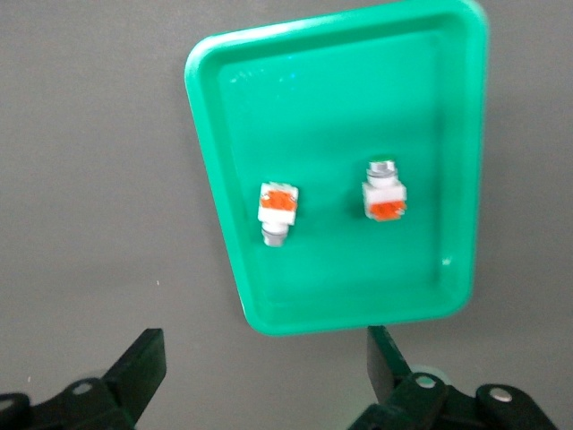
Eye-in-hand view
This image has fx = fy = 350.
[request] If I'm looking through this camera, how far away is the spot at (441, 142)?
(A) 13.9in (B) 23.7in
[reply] A
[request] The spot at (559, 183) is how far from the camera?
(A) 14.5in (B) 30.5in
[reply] A
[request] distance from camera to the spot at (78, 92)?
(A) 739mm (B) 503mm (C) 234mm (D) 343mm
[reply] D
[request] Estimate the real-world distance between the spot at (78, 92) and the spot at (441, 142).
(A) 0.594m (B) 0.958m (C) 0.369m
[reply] C
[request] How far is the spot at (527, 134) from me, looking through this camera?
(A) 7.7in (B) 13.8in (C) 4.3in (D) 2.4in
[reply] B
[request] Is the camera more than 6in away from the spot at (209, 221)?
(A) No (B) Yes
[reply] B
